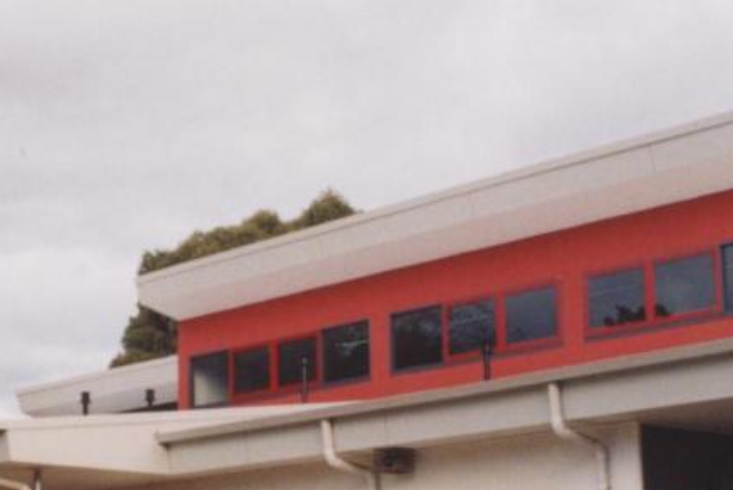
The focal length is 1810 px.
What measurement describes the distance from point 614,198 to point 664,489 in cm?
477

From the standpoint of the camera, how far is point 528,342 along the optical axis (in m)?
22.5

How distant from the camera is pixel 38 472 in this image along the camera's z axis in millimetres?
21450

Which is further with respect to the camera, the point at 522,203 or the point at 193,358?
the point at 193,358

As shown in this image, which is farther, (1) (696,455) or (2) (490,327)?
(2) (490,327)

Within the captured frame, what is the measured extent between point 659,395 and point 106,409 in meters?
17.4

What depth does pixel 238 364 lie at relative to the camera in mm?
26299

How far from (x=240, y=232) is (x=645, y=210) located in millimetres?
26738

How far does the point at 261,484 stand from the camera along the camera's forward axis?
69.8ft

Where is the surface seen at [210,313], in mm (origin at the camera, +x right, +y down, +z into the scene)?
(-2319, 1020, 26905)

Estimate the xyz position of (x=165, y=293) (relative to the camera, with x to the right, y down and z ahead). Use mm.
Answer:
(-2979, 716, 26887)

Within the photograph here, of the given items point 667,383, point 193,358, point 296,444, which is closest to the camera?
point 667,383

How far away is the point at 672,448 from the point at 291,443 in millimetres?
4443

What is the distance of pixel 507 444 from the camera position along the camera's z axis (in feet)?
62.5

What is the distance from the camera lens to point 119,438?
2134cm

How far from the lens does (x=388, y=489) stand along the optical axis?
20.0 metres

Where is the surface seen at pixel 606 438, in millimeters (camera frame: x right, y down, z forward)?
(2348, 1904, 18099)

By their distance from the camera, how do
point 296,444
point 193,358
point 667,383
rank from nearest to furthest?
point 667,383
point 296,444
point 193,358

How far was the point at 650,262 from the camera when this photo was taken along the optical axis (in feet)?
70.8

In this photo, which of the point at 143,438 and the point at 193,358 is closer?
the point at 143,438

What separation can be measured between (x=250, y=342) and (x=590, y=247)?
606 cm

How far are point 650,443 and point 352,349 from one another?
24.0ft

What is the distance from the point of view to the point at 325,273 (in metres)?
24.9
